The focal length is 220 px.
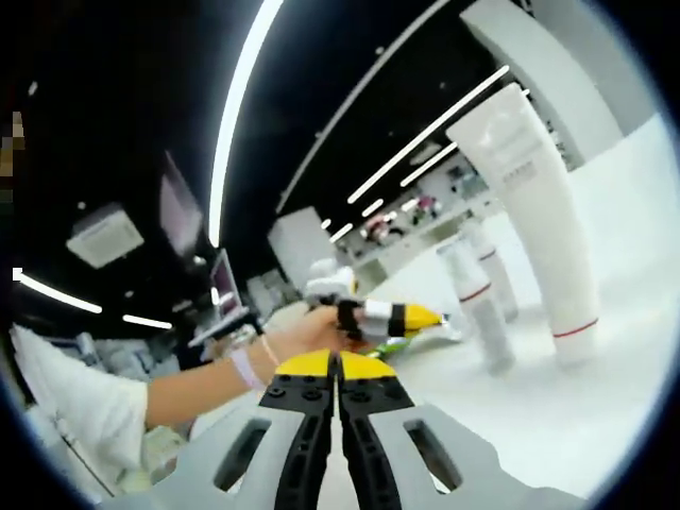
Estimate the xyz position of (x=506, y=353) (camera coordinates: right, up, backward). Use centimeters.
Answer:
(13.8, -8.0, -13.6)

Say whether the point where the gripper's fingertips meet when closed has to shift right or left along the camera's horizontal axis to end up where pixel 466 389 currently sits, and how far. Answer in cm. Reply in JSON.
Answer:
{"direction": "right", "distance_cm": 9.9}

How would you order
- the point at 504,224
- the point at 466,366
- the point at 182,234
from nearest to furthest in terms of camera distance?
the point at 466,366 < the point at 504,224 < the point at 182,234

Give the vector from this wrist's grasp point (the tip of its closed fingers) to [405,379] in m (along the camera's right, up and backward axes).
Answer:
(0.064, -0.083, -0.092)

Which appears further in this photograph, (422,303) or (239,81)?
(239,81)

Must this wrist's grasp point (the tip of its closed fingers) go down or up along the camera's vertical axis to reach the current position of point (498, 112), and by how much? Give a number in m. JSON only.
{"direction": "up", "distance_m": 0.137}

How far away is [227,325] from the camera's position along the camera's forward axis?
0.76 m

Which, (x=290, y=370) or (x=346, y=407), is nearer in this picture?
(x=346, y=407)

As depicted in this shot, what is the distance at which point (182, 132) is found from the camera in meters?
1.69

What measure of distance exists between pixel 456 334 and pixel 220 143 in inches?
99.97

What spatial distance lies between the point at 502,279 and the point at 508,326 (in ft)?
0.17

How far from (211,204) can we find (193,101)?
1.75m

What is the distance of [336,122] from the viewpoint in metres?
2.80

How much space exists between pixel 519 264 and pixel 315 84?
280.3cm

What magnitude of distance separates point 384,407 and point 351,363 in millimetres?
32

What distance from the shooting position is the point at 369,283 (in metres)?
3.85

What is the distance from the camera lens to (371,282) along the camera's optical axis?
3810mm

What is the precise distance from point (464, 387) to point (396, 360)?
13.1 centimetres

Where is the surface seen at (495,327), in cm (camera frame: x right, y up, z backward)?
(12.0, -5.4, -13.7)

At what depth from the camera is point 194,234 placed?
792mm

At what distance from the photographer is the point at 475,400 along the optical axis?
12.9 cm

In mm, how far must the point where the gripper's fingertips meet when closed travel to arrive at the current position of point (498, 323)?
112

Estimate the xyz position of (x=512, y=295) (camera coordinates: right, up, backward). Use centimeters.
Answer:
(19.2, -4.3, -19.3)

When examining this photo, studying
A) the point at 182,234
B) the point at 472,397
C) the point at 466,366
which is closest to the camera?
the point at 472,397

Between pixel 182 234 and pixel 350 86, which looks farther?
pixel 350 86

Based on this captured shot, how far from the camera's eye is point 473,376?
15.7 cm

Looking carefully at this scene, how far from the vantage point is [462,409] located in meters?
0.13
